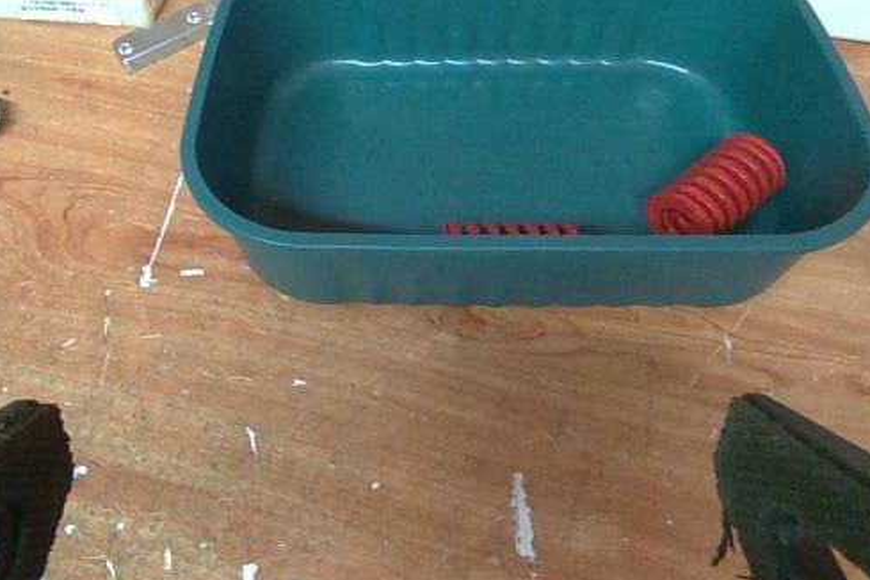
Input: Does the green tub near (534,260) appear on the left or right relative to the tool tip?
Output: right
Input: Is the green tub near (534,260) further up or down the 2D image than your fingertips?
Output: up
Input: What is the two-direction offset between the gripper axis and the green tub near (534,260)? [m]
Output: right 0.044m, down 0.046m
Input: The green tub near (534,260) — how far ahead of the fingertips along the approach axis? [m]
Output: roughly 0.118m
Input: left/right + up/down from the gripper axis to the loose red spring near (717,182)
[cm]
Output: right 12.7cm, down 4.6cm
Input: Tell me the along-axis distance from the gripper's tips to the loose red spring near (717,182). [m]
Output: roughly 0.176m
